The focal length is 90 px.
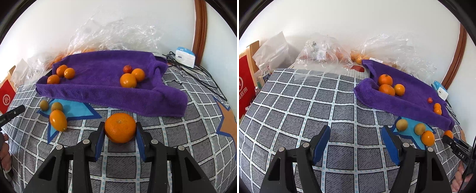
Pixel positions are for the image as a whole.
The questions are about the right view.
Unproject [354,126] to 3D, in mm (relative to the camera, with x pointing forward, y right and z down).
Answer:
(143, -2, 38)

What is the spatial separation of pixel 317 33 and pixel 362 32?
0.741 ft

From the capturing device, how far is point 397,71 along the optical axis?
31.5cm

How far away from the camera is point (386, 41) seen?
0.317 meters

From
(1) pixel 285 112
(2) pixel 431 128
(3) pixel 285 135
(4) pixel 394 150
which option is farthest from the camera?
(2) pixel 431 128

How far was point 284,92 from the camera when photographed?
0.156 metres

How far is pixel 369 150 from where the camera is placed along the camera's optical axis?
0.122 meters

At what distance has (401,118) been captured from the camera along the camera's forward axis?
18.5 centimetres

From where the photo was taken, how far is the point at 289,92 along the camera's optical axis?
162 mm

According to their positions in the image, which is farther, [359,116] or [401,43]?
[401,43]

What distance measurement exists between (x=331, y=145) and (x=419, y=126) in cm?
17.5

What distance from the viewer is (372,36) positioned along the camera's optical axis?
34.6 cm

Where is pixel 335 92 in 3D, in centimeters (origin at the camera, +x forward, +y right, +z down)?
(19.2, -4.4, -2.4)

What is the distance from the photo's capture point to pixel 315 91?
18.2cm

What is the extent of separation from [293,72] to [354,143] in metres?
0.230

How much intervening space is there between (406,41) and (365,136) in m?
0.380

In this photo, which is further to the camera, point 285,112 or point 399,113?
point 399,113
